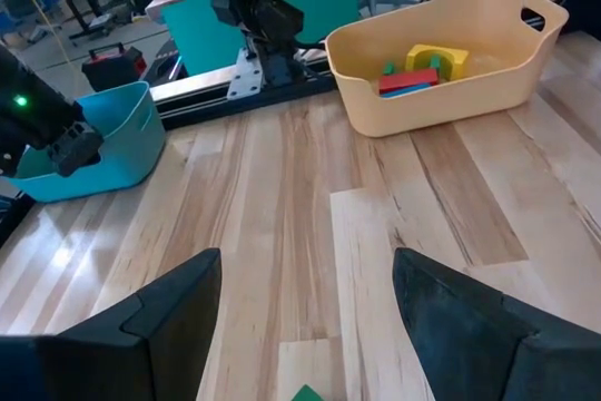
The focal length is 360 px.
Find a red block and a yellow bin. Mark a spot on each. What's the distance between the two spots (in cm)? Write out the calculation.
Red block: at (398, 81), depth ≈ 39.6 cm
Yellow bin: at (480, 27), depth ≈ 40.8 cm
Difference in the image plane ≈ 11.9 cm
Depth difference = 40.8 − 39.6 = 1.2 cm
Total distance = √(difference in the image plane² + depth difference²) = √(11.9² + 1.2²) = 12.0 cm
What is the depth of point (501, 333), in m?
0.063
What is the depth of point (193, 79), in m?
0.648
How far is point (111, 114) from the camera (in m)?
0.530
